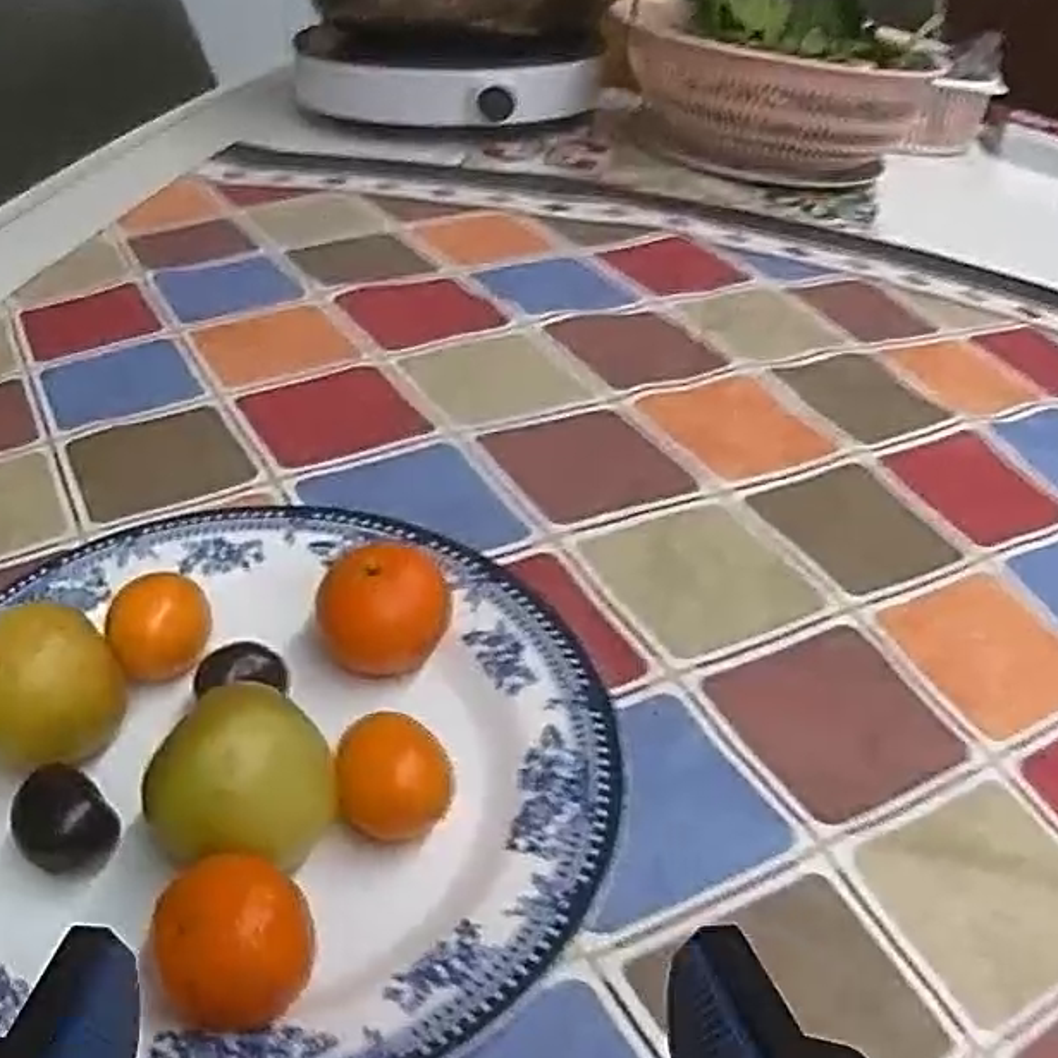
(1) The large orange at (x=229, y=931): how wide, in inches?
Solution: Something like 1.5 inches.
